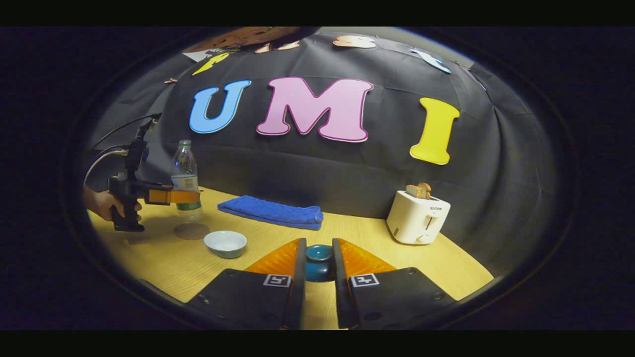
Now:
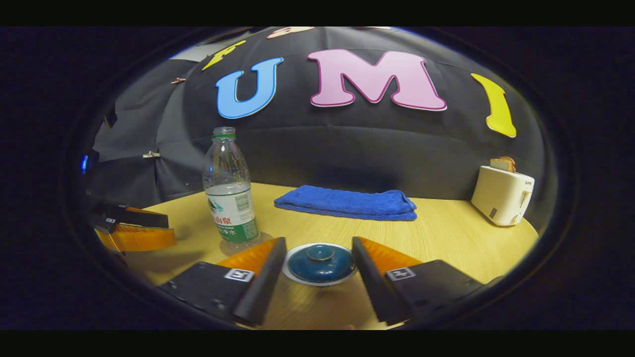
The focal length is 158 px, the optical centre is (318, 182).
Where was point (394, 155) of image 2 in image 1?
[314, 177]
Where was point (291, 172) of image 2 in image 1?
[236, 183]
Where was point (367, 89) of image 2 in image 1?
[301, 121]
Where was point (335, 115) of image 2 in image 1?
[272, 142]
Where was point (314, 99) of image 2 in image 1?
[259, 127]
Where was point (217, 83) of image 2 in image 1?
[196, 95]
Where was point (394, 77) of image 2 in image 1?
[328, 110]
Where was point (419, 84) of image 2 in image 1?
[349, 116]
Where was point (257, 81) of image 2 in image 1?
[224, 101]
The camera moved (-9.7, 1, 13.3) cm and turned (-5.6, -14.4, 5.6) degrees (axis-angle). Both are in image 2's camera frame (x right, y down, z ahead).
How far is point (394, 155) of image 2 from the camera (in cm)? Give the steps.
Match in image 1: (314, 177)
Lens distortion: too large to triangulate
Estimated depth ≈ 40.7 cm
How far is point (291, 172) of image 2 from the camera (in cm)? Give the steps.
Match in image 1: (236, 183)
Lens distortion: too large to triangulate
Estimated depth ≈ 55.0 cm
